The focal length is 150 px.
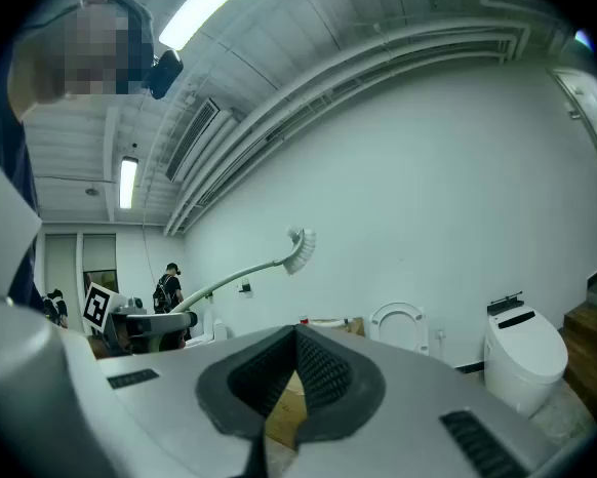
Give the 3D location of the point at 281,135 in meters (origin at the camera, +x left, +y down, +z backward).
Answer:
(0.181, -1.113, -1.497)

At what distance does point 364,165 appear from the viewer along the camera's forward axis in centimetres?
112.8

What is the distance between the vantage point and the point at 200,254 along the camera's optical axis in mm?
2618

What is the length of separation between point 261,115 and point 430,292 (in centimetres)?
193.9

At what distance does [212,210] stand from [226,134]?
4.559ft

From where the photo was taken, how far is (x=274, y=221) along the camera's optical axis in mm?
1619

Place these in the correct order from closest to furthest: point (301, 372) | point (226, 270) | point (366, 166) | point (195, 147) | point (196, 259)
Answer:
point (301, 372) < point (366, 166) < point (195, 147) < point (226, 270) < point (196, 259)

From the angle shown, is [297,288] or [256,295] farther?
[256,295]

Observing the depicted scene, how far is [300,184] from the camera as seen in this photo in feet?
4.80

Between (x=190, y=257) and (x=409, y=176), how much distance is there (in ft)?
12.53

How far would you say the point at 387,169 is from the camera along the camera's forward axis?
1034 millimetres

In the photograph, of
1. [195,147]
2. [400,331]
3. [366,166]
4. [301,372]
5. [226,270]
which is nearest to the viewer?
[301,372]

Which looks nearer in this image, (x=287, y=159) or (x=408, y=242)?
(x=408, y=242)

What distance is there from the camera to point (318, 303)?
130.5cm

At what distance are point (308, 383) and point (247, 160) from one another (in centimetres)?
213.9

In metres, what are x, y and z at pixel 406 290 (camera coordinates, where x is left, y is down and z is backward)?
(-0.766, 0.360, -0.928)

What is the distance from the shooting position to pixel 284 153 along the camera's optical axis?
158.2 cm

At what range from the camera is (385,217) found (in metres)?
1.04

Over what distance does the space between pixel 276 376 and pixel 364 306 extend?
1.22 m

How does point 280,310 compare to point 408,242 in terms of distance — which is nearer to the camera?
point 408,242

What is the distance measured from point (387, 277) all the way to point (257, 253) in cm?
133.5

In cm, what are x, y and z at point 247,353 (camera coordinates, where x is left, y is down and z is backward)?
(2.8, 6.2, -7.0)

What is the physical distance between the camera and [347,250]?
1193mm
